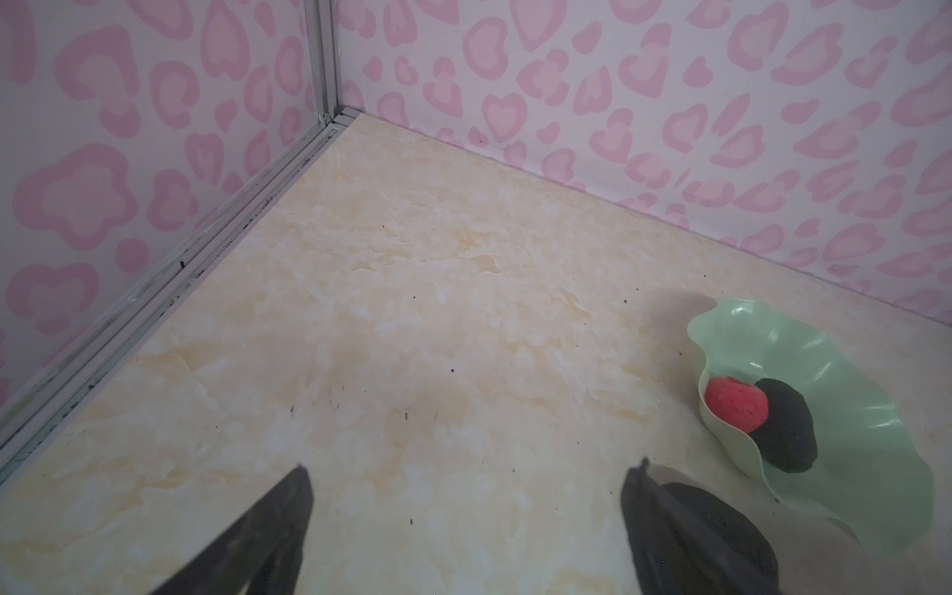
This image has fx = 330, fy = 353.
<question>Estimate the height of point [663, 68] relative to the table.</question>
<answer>Its height is 17.5 cm.</answer>
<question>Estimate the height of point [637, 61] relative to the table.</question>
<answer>It's 17.3 cm up.</answer>
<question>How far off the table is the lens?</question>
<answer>It's 30.0 cm up.</answer>
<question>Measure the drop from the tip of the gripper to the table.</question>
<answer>The drop is 19.6 cm.</answer>
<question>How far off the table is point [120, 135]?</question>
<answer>Its height is 7.9 cm.</answer>
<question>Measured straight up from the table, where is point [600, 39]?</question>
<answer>Its height is 18.1 cm.</answer>
